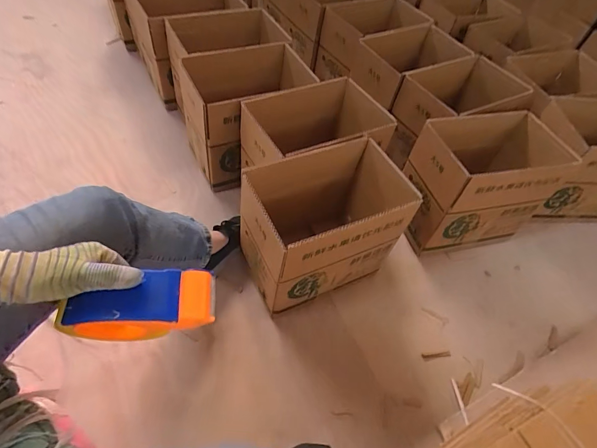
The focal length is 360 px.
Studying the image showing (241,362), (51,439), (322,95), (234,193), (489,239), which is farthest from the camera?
(234,193)

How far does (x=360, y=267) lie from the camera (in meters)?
0.85

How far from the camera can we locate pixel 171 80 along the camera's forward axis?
1.37 m

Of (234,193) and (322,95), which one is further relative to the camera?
(234,193)

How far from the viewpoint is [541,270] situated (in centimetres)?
104.1

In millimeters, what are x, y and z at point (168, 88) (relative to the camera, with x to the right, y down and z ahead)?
(-511, -533, 1417)

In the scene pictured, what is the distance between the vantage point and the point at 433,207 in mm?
891

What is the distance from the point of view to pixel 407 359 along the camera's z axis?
2.772 feet

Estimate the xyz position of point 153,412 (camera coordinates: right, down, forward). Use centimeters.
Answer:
(-29.7, 38.4, 73.5)

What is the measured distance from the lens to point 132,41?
5.858 feet

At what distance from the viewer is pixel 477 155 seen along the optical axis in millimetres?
1039

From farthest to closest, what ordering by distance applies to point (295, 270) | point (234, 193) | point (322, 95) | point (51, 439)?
point (234, 193)
point (322, 95)
point (295, 270)
point (51, 439)

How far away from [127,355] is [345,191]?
24.61 inches

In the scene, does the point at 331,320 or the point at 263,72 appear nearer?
the point at 331,320

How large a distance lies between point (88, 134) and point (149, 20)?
0.47 m

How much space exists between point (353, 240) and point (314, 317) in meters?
0.27

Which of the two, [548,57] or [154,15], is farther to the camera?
[154,15]

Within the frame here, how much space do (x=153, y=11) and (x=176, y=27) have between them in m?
0.17

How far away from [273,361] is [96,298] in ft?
1.72

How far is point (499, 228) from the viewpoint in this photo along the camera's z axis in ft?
3.23

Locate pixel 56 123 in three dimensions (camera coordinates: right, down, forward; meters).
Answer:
(-0.929, -0.386, 1.377)

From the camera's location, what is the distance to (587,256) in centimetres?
109.5

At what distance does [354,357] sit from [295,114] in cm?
62.8
